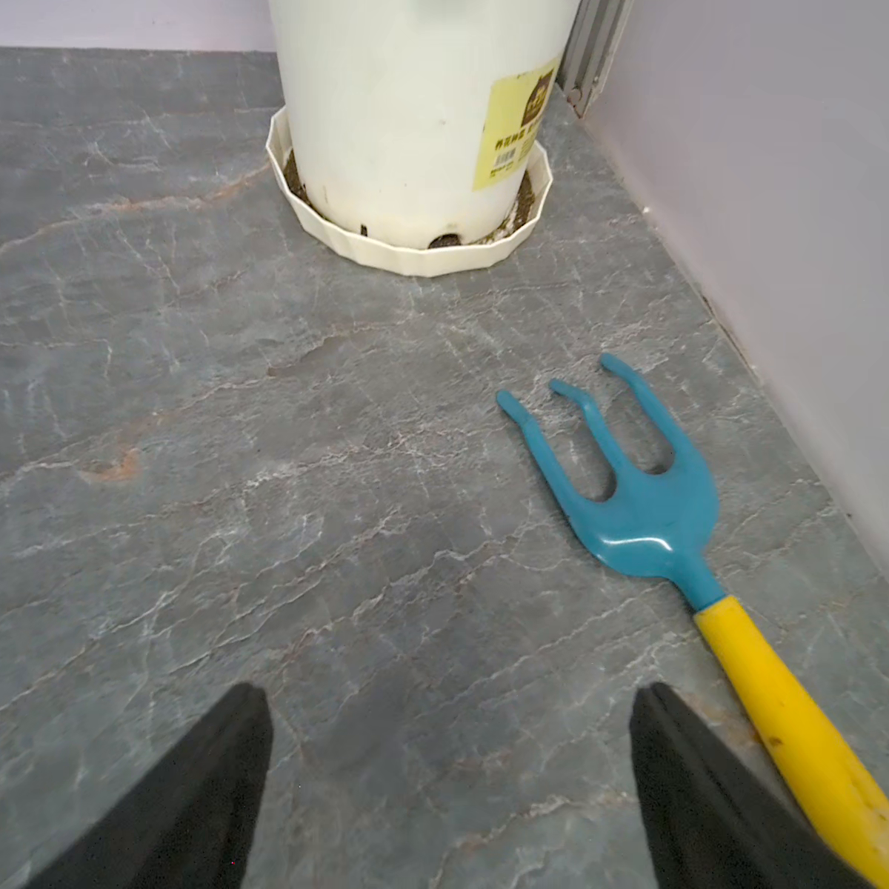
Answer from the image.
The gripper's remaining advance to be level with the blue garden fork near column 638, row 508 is 11 cm.
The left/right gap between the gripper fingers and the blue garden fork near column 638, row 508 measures 8 cm right.
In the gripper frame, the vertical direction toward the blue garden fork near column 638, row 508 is down.
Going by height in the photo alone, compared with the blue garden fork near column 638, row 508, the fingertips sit lower.
